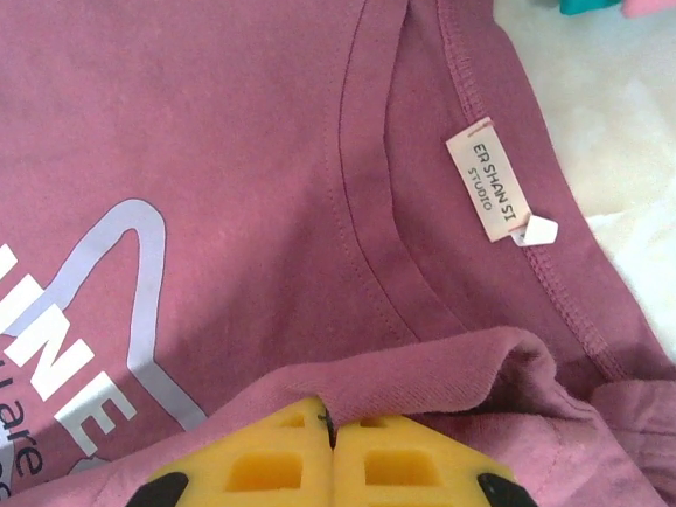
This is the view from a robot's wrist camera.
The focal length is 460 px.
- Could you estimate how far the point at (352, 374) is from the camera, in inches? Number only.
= 3.6
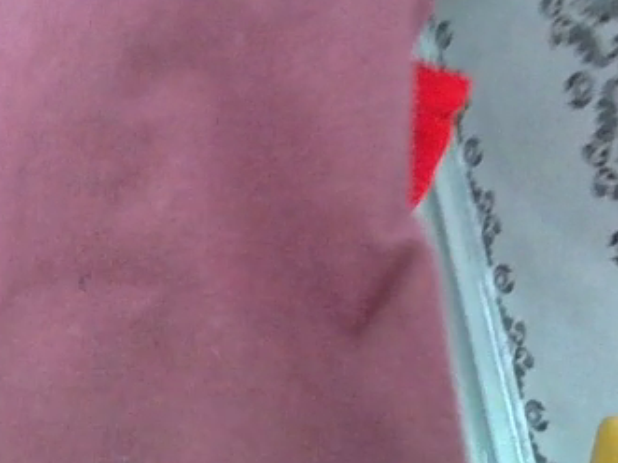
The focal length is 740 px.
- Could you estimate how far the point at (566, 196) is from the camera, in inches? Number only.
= 11.0
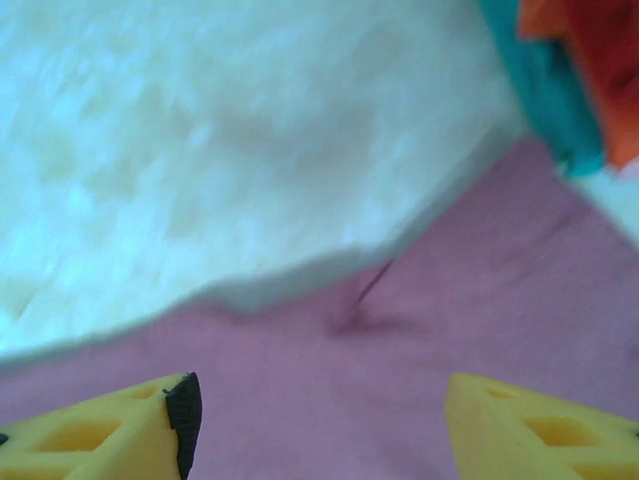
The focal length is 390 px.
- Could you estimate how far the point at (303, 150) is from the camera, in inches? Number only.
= 8.0
